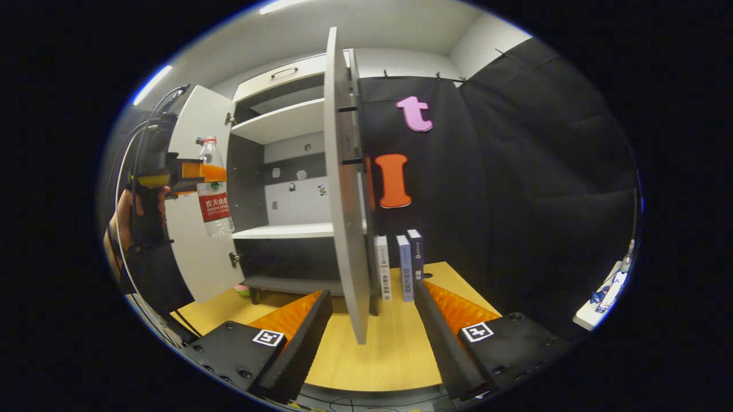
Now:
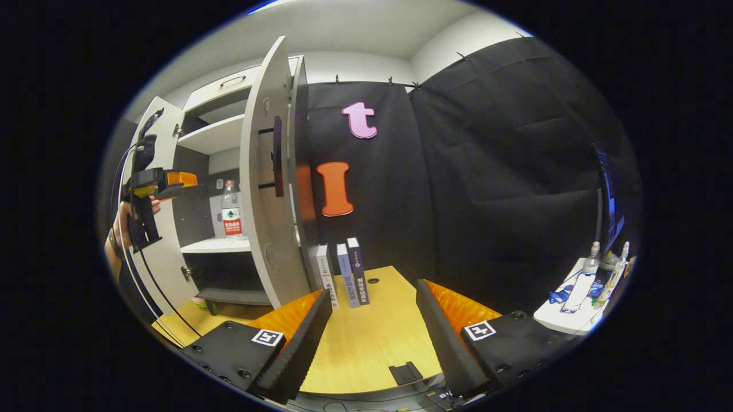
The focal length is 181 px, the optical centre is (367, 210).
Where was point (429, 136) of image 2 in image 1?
[483, 131]
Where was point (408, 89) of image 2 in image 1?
[456, 84]
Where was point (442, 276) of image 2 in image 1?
[493, 273]
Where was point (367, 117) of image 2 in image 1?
[422, 110]
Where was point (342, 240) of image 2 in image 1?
[402, 232]
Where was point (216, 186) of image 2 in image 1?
[272, 174]
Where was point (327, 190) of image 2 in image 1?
[385, 181]
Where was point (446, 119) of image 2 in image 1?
[498, 114]
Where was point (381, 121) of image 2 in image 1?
[435, 114]
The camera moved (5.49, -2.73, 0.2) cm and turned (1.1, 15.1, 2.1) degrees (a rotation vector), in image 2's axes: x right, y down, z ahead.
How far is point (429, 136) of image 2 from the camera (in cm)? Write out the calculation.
Match in image 1: (483, 131)
Lens distortion: too large to triangulate
Depth ≈ 100.5 cm
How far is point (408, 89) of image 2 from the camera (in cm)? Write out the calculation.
Match in image 1: (456, 84)
Lens distortion: too large to triangulate
Depth ≈ 107.5 cm
